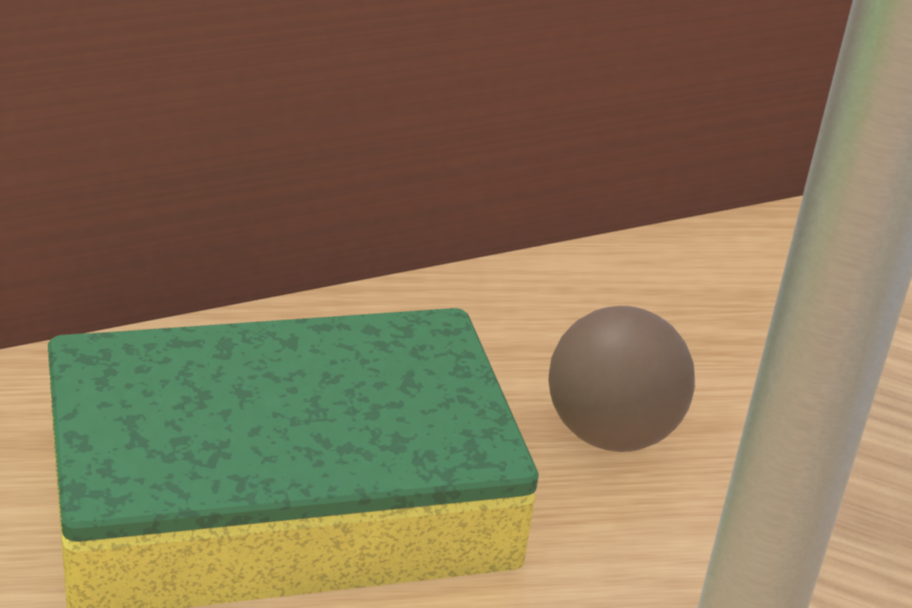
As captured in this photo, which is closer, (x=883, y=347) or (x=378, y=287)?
(x=883, y=347)

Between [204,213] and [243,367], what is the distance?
0.070 meters

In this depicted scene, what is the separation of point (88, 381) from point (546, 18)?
0.578 feet

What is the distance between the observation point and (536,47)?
1.552 feet

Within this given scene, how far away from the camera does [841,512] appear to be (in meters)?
0.414

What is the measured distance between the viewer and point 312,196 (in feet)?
1.531

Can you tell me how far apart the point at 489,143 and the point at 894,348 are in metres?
0.138

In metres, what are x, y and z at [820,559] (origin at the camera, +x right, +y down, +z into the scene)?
(0.062, 0.044, 0.268)

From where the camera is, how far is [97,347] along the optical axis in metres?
0.400

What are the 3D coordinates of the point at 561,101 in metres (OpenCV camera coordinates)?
(0.033, -0.063, 0.489)

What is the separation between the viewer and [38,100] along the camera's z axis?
1.344ft

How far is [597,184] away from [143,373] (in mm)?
183

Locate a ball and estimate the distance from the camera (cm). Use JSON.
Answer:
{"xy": [621, 379], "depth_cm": 41.1}

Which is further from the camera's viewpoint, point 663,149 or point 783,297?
point 663,149

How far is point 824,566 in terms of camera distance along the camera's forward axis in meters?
0.397

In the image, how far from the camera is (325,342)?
1.350ft

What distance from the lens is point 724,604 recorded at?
10.79 inches

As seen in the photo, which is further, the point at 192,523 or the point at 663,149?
the point at 663,149
